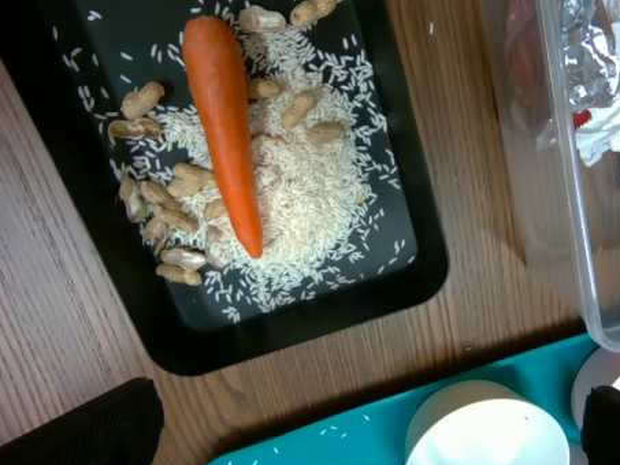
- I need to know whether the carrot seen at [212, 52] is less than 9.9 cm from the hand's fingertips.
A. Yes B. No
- B
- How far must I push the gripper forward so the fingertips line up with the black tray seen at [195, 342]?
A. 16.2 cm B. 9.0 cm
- A
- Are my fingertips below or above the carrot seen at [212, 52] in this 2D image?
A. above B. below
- B
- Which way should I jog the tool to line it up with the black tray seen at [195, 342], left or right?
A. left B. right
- A
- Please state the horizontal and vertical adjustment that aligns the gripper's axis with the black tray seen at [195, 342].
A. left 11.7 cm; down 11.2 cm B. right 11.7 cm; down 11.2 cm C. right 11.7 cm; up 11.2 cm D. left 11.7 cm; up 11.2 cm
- A
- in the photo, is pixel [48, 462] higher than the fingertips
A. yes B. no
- B
